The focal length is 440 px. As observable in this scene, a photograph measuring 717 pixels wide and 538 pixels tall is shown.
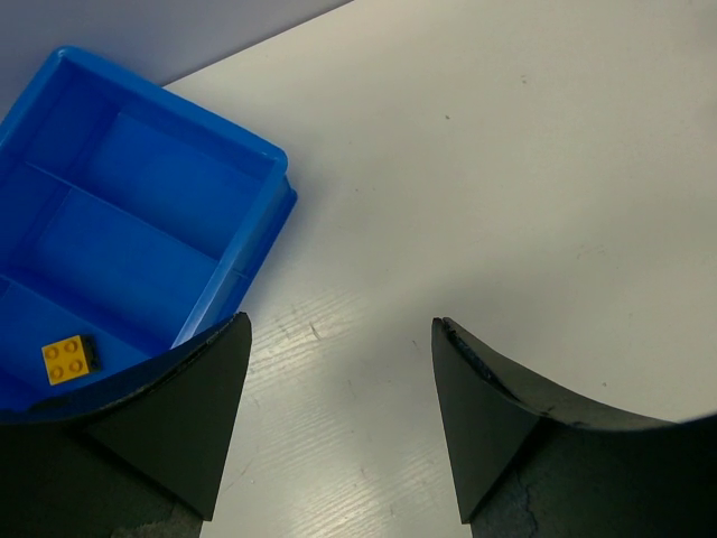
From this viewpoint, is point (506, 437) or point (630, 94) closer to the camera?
point (506, 437)

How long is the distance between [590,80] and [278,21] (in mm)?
295

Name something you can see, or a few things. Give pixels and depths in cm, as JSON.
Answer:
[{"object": "yellow brick", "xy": [67, 359], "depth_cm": 34.5}, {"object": "blue container", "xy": [146, 213], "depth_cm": 38.3}]

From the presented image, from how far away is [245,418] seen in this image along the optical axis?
14.32 inches

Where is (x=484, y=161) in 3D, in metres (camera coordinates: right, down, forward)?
(0.115, -0.099, 0.393)

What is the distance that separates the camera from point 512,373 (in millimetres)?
94

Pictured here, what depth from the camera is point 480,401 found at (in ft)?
0.301

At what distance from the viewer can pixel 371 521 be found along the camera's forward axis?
352 millimetres

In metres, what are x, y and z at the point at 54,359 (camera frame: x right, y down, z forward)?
(-0.240, 0.069, 0.344)

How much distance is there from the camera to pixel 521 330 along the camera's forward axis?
372mm

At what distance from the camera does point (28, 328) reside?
36.6 cm

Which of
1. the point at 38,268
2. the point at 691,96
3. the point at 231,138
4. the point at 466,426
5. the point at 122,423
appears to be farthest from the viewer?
the point at 691,96

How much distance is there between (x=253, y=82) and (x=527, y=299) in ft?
1.034

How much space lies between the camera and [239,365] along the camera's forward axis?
136 millimetres

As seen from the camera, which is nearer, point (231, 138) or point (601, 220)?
point (231, 138)

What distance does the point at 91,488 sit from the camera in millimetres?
64

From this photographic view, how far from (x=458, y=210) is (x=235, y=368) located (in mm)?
297

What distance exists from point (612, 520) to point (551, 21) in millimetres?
475
